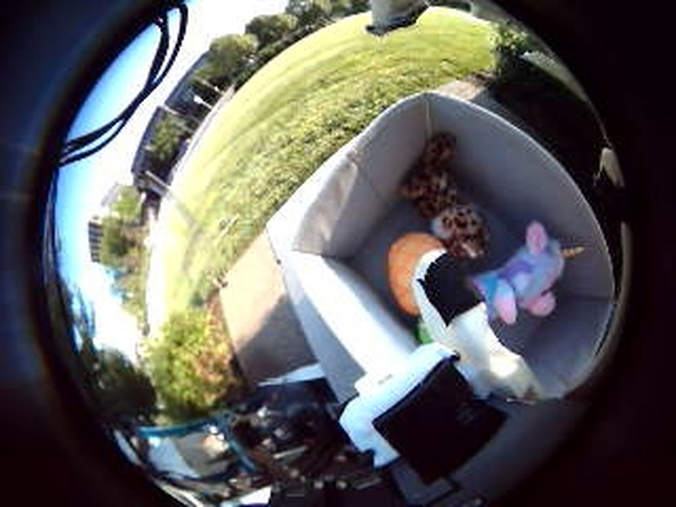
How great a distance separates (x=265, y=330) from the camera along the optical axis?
1134mm

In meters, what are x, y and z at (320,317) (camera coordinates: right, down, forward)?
(-0.035, 0.142, 0.314)

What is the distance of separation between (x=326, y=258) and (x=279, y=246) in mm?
230

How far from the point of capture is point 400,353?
136 mm

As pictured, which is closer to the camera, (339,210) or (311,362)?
(339,210)

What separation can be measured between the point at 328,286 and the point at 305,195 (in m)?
0.29

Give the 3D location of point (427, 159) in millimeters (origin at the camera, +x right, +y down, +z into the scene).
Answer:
(119, -118, 175)

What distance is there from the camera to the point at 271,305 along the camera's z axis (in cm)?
113.3

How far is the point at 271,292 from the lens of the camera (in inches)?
45.41

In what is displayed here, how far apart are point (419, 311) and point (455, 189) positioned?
157mm

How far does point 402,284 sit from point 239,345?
1802 millimetres

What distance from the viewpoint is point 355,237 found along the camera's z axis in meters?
0.23

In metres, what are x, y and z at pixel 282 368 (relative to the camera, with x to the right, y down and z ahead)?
(-0.420, 0.911, 1.003)

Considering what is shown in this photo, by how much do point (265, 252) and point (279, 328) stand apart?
2.033ft

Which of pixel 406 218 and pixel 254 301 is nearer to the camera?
pixel 406 218

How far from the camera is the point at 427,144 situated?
16.7 centimetres

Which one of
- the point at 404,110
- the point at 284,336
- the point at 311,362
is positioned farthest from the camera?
the point at 284,336

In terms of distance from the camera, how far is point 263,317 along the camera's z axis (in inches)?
45.91

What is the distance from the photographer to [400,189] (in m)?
0.21

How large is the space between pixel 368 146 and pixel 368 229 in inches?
4.76

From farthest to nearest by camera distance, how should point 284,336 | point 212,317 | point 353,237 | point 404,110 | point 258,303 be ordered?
point 212,317 → point 258,303 → point 284,336 → point 353,237 → point 404,110

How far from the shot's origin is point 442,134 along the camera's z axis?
0.457ft

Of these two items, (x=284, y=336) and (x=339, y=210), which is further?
(x=284, y=336)
